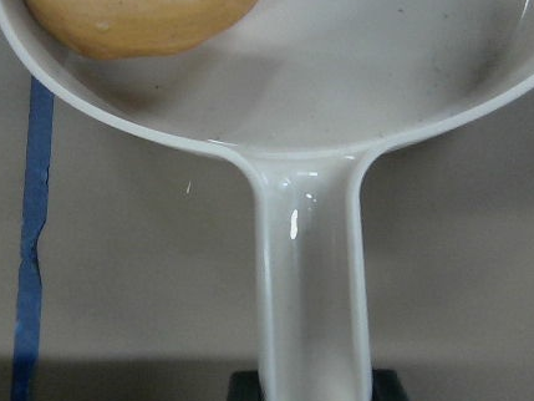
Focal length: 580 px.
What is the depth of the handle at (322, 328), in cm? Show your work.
True size ≈ 2.7 cm
Endpoints: (261, 330), (368, 327)
Size in pixels = √((368 - 261)² + (330 - 327)²) = 107 px
Distance = focal length · true size / size in pixels = 580 · 2.7 / 107 = 14.6 cm
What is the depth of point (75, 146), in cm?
24.1
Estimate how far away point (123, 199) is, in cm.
23.7
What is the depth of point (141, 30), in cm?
19.3
